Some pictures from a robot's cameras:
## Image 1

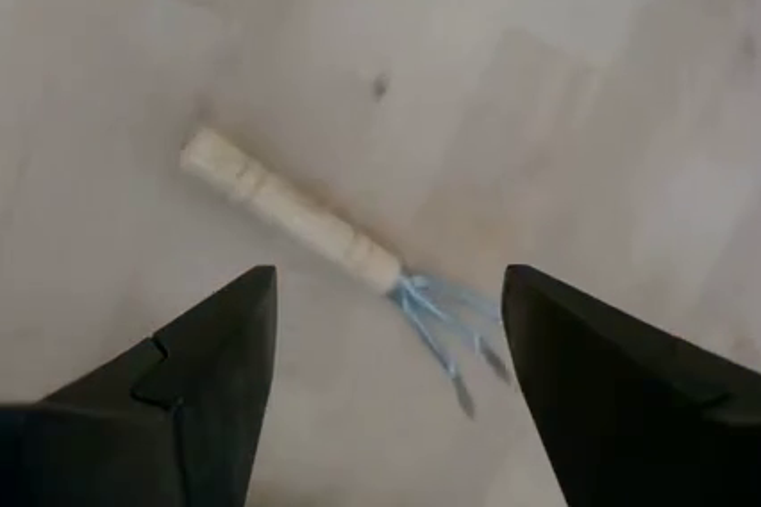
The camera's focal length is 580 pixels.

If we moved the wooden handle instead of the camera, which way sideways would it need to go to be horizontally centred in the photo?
right

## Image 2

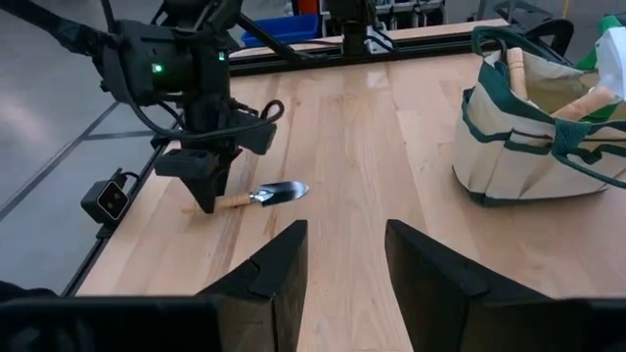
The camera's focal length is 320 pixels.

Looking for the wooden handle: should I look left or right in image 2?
right

